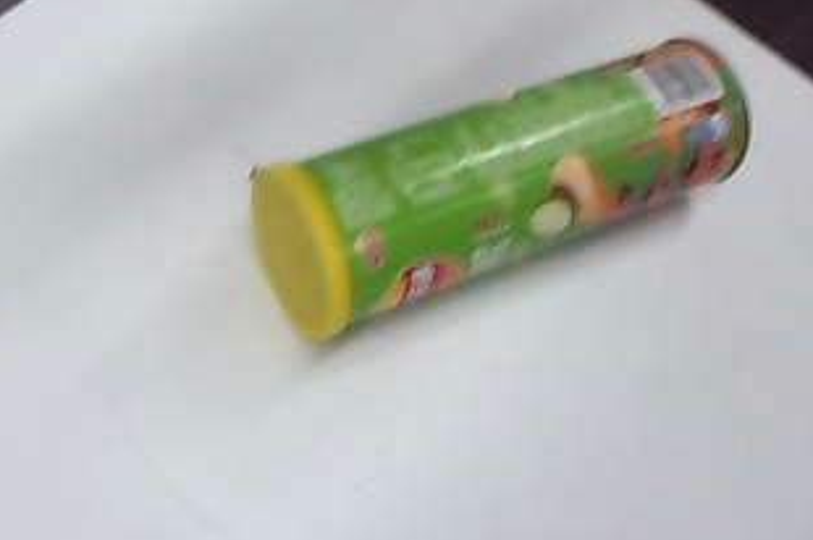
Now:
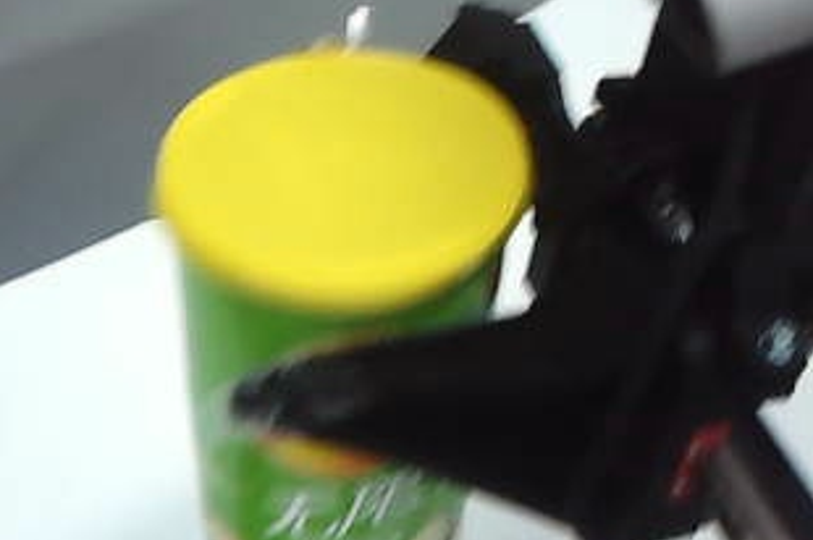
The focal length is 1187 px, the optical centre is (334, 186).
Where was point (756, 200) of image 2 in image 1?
moved
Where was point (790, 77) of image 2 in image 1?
moved
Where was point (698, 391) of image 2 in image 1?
moved
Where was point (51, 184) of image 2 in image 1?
out of view
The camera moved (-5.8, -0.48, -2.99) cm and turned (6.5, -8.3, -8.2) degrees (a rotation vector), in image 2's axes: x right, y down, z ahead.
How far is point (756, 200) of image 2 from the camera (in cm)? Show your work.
Same point in image 1: it moved, so can't triangulate
Depth by eye ≈ 22.0 cm
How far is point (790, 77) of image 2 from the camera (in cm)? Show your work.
Same point in image 1: it moved, so can't triangulate
Depth by eye ≈ 20.7 cm
